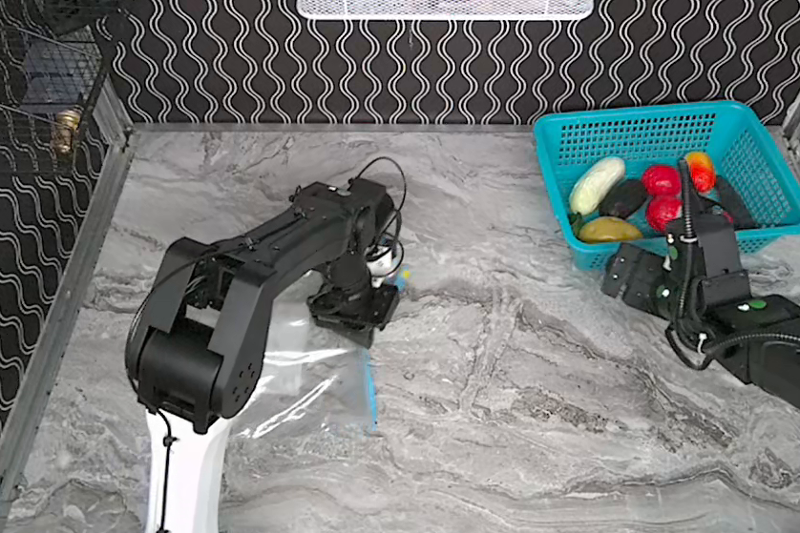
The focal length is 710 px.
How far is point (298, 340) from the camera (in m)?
0.976
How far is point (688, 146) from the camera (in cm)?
115.8
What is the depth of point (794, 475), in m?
0.869
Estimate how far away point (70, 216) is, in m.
1.128
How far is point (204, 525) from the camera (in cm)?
64.5
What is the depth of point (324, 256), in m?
0.716
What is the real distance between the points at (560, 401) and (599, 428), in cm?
5.7
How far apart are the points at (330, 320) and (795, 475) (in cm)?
59.8
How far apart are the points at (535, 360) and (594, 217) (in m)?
0.247
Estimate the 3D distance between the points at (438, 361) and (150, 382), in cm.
46.5
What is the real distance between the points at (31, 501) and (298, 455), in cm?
31.5
